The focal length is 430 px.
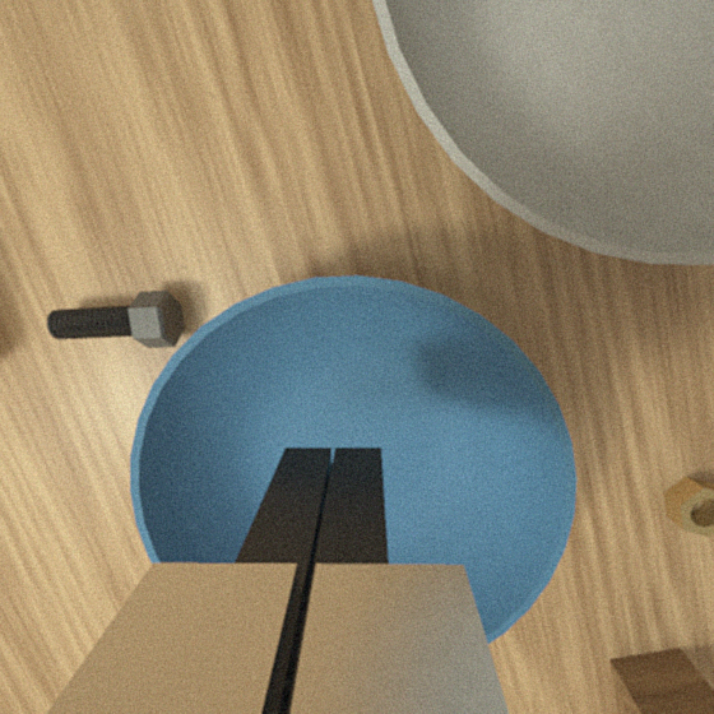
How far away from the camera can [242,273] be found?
6.57 inches

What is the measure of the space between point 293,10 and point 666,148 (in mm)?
135

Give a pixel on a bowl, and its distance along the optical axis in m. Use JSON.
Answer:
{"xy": [364, 389], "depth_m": 0.171}

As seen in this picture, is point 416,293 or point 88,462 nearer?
point 416,293

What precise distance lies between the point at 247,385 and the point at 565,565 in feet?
0.516

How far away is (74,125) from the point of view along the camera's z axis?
158 mm

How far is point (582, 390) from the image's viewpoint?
171mm

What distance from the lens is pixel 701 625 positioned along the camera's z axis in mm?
192

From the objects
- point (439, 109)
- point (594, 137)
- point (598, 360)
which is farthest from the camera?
point (598, 360)

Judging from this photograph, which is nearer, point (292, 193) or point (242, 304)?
point (242, 304)

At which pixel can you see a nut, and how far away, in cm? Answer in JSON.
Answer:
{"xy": [682, 504], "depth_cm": 16.9}

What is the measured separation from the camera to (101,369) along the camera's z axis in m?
0.177

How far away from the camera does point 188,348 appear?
132 millimetres

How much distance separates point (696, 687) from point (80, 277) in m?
0.301

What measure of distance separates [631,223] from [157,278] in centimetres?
16.6

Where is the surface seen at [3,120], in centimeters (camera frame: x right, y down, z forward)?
(-13.0, -8.7, 15.8)

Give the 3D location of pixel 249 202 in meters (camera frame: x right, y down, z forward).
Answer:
(-0.040, -0.058, 0.161)

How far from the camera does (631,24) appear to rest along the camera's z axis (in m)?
0.141

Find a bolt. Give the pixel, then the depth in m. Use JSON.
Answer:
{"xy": [143, 320], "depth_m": 0.153}

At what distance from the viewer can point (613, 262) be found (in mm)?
161
